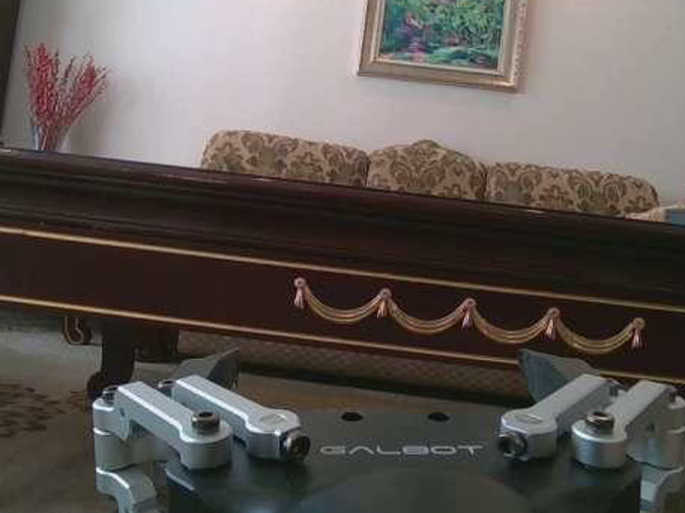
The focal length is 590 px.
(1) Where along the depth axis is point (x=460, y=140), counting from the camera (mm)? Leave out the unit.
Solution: 2862
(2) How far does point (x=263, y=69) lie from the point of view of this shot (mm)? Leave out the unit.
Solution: 2917
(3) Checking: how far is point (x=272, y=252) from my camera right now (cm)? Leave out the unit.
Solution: 76.5
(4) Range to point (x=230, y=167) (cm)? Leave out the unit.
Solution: 255.4
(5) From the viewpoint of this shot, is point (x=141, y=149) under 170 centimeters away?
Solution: no
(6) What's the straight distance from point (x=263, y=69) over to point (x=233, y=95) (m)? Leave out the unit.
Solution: 0.198
